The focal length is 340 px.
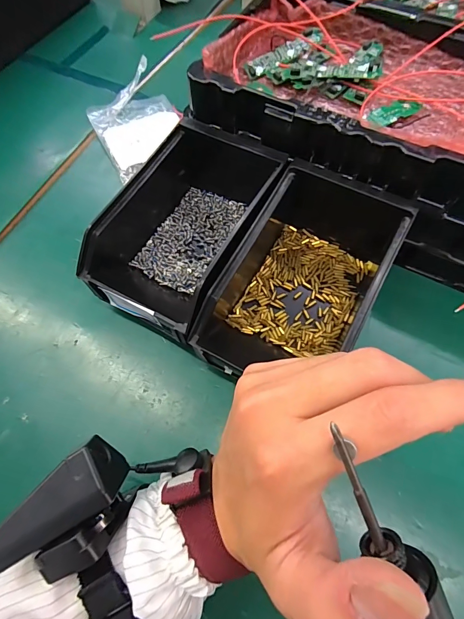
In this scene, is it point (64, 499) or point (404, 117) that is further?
point (404, 117)

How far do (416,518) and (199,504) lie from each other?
16.9 cm

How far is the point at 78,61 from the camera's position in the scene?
0.458 meters

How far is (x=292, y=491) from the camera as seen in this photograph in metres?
0.120

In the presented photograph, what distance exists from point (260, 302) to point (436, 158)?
0.168m

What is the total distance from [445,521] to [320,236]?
247 millimetres

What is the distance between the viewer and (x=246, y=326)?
29.2cm

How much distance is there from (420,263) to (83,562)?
334 mm

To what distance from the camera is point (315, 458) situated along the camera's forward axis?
0.385 feet

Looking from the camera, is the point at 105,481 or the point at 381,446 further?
the point at 105,481

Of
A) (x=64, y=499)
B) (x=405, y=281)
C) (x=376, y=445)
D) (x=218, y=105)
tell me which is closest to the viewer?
(x=376, y=445)

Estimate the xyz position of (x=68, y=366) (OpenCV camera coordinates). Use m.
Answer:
(-0.140, 0.048, 0.294)

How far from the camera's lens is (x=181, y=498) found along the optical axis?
0.544 feet

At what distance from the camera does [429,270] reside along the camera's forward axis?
320mm

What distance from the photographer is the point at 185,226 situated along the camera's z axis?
0.341m

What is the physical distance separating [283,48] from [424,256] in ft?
0.783

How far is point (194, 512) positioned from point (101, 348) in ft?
0.569

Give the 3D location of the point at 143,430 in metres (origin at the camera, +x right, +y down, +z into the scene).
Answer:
(-0.070, 0.094, 0.269)

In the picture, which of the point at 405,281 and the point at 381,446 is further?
the point at 405,281

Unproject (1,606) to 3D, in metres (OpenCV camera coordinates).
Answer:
(-0.114, 0.146, 0.169)

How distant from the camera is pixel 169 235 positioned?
13.14 inches

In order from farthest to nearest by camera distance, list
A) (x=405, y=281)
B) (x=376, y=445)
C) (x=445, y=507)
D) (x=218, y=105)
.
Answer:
(x=405, y=281) > (x=218, y=105) > (x=445, y=507) > (x=376, y=445)

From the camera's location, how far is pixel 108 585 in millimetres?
165
